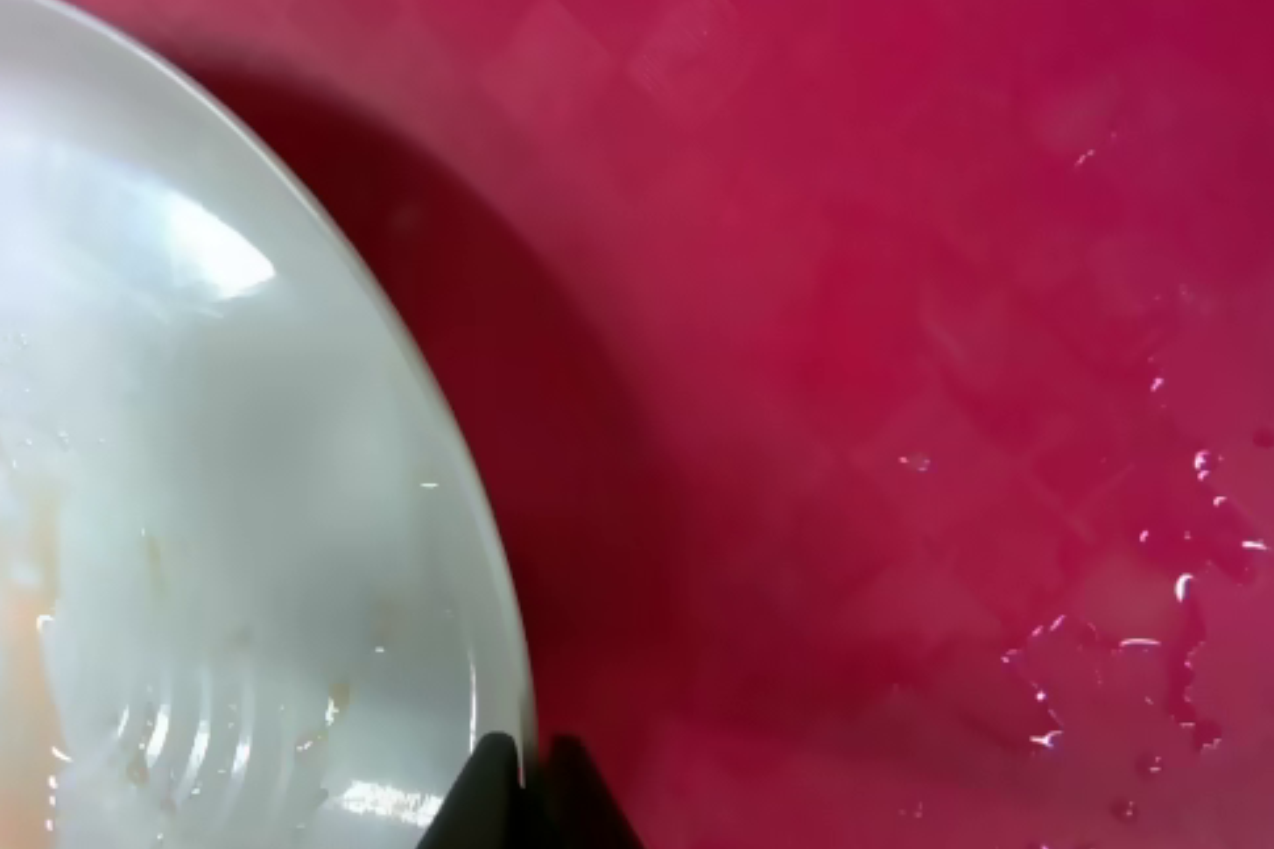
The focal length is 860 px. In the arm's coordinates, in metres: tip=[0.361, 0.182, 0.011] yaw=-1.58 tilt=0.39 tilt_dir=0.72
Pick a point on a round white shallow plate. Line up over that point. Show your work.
Round white shallow plate: at (114, 655)
Spot straight below the gripper: (561, 714)
Offset right in the image: about -0.067 m
Offset up in the image: about 0.001 m
Image right, in the arm's axes = (cos(yaw), sin(yaw)) = (cos(-1.58), sin(-1.58)) = (-0.009, -1.000)
Image up, in the arm's axes = (-sin(yaw), cos(yaw)) = (1.000, -0.009)
Move = offset right * image right + offset up * image up = -0.067 * (-0.009, -1.000) + 0.001 * (1.000, -0.009) = (0.002, 0.067) m
Goal = tip + move = (0.361, 0.182) + (0.002, 0.067) = (0.363, 0.249) m
Distance to move = sqrt(0.002^2 + 0.067^2) = 0.067 m
Lined up already (within 0.02 m)? 0.067 >= 0.02, so no
